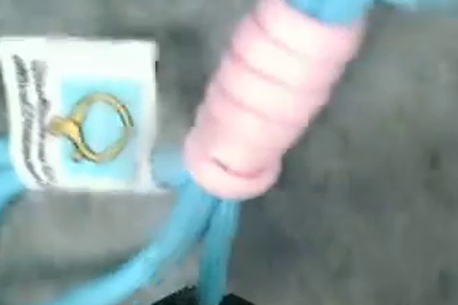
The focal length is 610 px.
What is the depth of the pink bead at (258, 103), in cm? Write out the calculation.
Physical size ~ 3.3 cm
Edges: (208, 191), (309, 18)
Apparent size = sqrt((309 - 208)**2 + (191 - 18)**2) = 200 px
Distance = focal length * physical size / apparent size = 610 * 3.3 / 200 = 10.1 cm
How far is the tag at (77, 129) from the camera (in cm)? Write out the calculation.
Physical size ~ 2.9 cm
Edges: (77, 38), (77, 189)
Apparent size = 189 - 38 = 151 px
Distance = focal length * physical size / apparent size = 610 * 2.9 / 151 = 11.7 cm
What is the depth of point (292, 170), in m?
0.123
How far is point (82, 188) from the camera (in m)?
0.122
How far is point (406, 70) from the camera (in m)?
0.116
